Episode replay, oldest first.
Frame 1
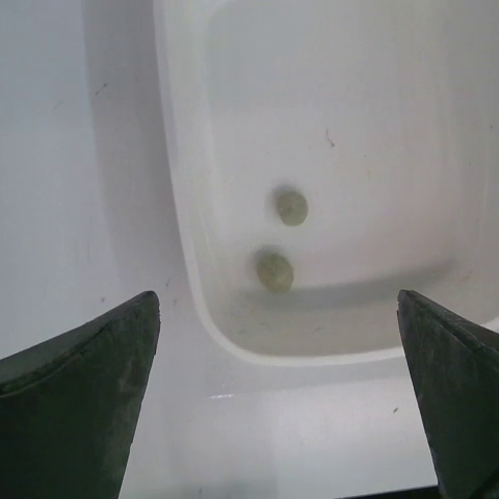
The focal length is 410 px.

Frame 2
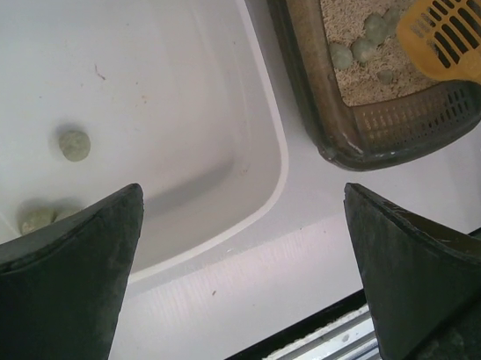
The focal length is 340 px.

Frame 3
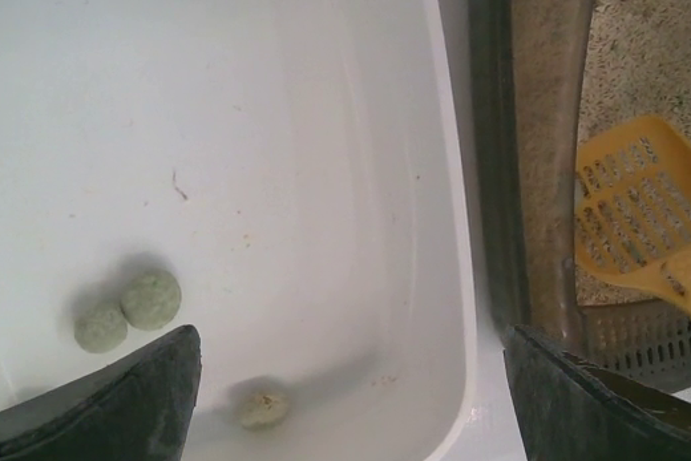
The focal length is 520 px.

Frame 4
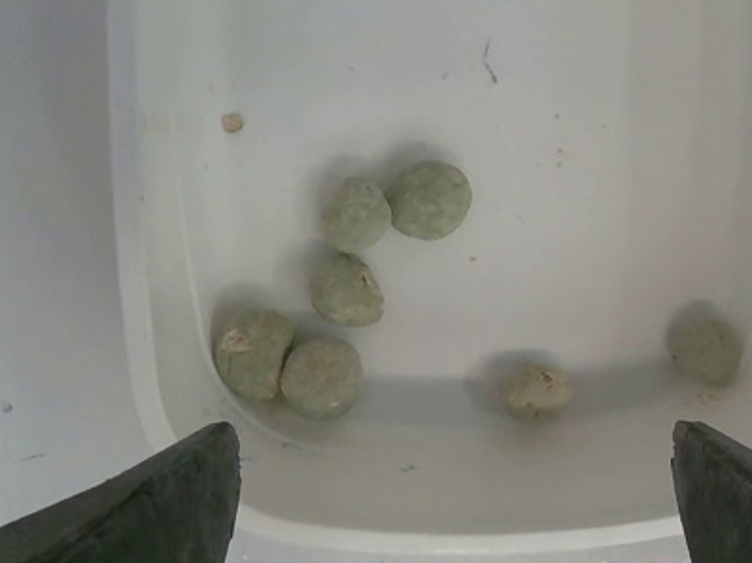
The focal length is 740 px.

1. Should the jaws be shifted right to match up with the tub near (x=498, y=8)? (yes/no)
yes
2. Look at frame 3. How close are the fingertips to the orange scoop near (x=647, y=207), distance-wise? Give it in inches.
11.1 inches
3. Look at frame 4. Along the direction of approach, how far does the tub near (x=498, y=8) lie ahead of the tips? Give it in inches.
9.2 inches
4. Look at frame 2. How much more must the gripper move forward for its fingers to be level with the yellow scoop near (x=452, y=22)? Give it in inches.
9.6 inches
